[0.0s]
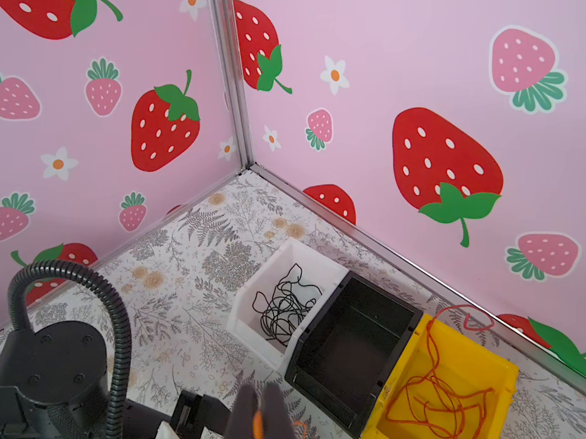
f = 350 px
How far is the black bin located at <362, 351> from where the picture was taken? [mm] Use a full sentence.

The depth of the black bin located at <362, 351> is 580 mm.

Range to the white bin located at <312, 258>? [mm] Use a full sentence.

From where the picture was taken, the white bin located at <312, 258> is about 625 mm away.

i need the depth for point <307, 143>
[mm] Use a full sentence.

The distance from the camera to point <307, 143> comes out to 763 mm.

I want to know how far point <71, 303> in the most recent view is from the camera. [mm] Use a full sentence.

Point <71, 303> in the most recent view has a depth from the camera of 662 mm.

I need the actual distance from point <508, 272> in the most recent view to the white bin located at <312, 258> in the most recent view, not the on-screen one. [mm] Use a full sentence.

From point <508, 272> in the most recent view to the white bin located at <312, 258> in the most recent view it is 296 mm.

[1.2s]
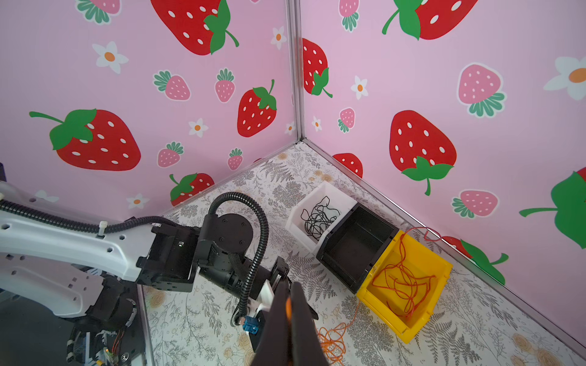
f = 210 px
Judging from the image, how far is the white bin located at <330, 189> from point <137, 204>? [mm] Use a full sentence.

The vector from the white bin located at <330, 189> to point <137, 204> has a length of 653 mm.

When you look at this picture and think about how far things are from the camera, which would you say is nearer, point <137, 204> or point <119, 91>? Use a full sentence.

In this photo, of point <137, 204> and point <119, 91>, the one closer to the camera is point <119, 91>.

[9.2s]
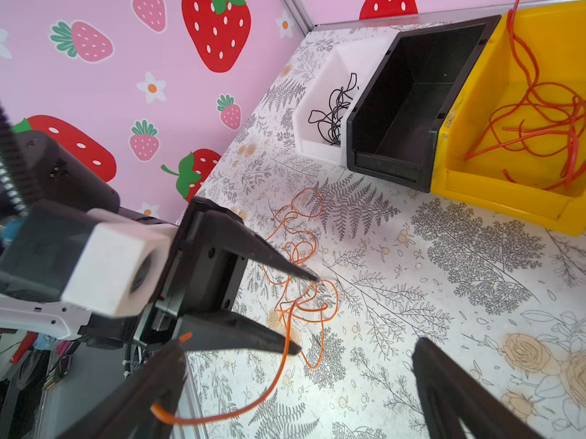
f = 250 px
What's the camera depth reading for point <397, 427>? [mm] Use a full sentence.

The distance from the camera to point <397, 427> comes out to 238 mm.

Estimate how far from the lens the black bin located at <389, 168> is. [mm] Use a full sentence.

The camera is separated from the black bin located at <389, 168> by 307 mm.

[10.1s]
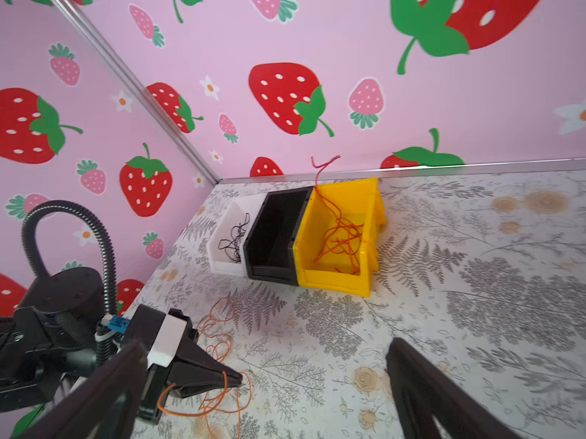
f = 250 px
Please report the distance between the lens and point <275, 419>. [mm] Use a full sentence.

Point <275, 419> appears at a camera distance of 355 mm.

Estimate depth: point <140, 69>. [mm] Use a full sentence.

The range from the camera to point <140, 69> is 671 mm.

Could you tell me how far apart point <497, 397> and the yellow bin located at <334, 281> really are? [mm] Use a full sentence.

The segment joining point <497, 397> and the yellow bin located at <334, 281> has a length of 204 mm.

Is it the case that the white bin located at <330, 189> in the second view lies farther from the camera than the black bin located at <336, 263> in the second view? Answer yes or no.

Yes

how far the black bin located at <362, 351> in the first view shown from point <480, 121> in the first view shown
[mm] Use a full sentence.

The straight-line distance between the black bin located at <362, 351> in the first view shown and point <480, 121> in the first view shown is 356 mm.

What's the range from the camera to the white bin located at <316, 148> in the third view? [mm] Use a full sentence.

From where the picture was taken, the white bin located at <316, 148> in the third view is about 400 mm away.

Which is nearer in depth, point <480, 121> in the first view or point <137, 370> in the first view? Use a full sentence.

Between point <480, 121> in the first view and point <137, 370> in the first view, the lens is nearest to point <480, 121> in the first view.

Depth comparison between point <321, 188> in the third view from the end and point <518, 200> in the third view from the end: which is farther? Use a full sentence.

Depth comparison of point <321, 188> in the third view from the end and point <518, 200> in the third view from the end: the farther is point <321, 188> in the third view from the end.

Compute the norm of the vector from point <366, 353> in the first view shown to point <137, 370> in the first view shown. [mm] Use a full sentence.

The actual distance between point <366, 353> in the first view shown and point <137, 370> in the first view shown is close to 371 mm.

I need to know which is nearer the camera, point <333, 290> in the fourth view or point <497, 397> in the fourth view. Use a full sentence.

Of point <497, 397> in the fourth view and point <333, 290> in the fourth view, the one nearer the lens is point <497, 397> in the fourth view.

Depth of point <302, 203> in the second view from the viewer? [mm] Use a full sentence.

As far as I can tell, point <302, 203> in the second view is 598 mm from the camera.

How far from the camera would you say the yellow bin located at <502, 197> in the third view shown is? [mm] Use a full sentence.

The camera sees the yellow bin located at <502, 197> in the third view shown at a depth of 222 mm.

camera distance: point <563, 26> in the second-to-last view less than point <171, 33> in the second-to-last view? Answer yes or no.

Yes

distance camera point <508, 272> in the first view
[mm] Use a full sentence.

Relative to the camera, point <508, 272> in the first view sits at a depth of 574 mm.

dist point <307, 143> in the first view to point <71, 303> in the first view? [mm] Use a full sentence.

The real-world distance between point <307, 143> in the first view and point <71, 303> in the first view is approximately 566 mm.

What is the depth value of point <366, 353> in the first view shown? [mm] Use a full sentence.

As far as I can tell, point <366, 353> in the first view shown is 578 mm from the camera.

